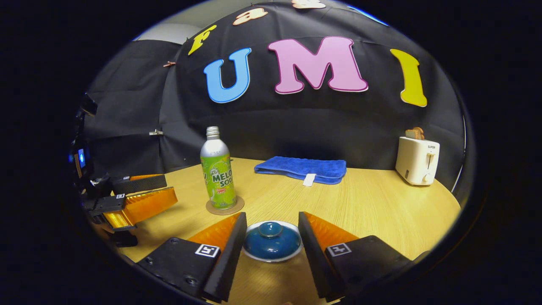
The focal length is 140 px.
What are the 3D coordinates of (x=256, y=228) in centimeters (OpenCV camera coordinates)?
(-1.6, 8.8, 12.6)

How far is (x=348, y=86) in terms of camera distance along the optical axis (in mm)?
395

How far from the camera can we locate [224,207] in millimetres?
271

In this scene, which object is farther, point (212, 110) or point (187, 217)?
point (212, 110)

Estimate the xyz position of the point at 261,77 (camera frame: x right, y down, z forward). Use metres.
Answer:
(-0.051, -0.425, 0.547)

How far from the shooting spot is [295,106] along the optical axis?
54.5 centimetres

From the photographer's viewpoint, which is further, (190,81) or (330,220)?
(190,81)

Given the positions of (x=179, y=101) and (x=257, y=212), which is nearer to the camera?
(x=257, y=212)

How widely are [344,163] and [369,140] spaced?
6.24 inches

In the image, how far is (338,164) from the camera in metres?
0.515

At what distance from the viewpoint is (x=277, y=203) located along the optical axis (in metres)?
0.319

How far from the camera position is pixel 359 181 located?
0.391m

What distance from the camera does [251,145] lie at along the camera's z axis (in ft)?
2.464

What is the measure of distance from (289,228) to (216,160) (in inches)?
7.14

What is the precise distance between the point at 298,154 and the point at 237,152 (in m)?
0.385

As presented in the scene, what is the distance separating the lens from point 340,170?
17.67 inches

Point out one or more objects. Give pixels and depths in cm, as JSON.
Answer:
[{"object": "teacup lid", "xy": [272, 243], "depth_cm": 10.2}]

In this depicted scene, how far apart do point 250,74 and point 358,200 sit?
737 mm
